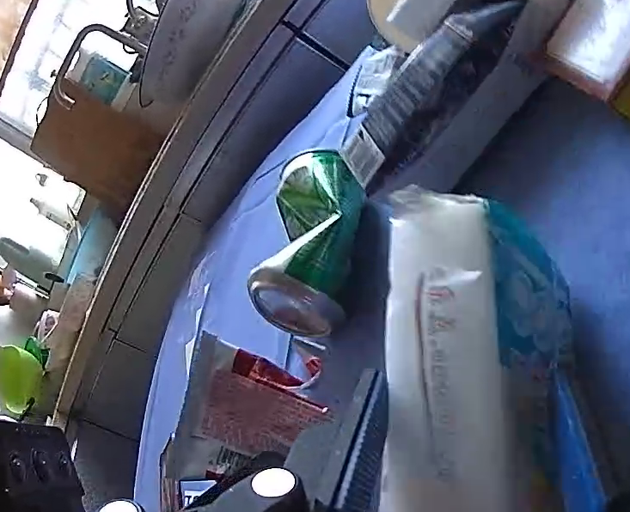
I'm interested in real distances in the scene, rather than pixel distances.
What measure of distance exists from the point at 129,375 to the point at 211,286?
0.692 meters

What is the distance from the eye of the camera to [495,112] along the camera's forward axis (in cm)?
22.0

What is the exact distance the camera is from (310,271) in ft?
0.899

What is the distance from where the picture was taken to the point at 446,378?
0.115 meters

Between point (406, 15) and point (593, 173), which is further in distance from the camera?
point (406, 15)

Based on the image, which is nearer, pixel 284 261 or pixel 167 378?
pixel 284 261

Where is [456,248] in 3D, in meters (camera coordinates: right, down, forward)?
(0.035, -0.002, 0.126)

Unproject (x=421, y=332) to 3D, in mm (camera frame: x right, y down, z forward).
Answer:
(25, 18, 122)

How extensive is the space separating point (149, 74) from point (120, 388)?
29.18 inches

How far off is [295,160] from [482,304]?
22.9cm

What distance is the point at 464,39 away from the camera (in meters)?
0.208

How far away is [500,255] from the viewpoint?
124 millimetres

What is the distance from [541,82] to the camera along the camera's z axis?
21.2cm

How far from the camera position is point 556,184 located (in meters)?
0.192

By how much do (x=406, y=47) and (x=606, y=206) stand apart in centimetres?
15.8

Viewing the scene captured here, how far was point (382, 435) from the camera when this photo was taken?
4.36 inches

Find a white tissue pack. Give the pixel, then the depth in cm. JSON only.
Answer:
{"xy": [446, 371], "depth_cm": 11.6}

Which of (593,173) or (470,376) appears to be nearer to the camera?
(470,376)
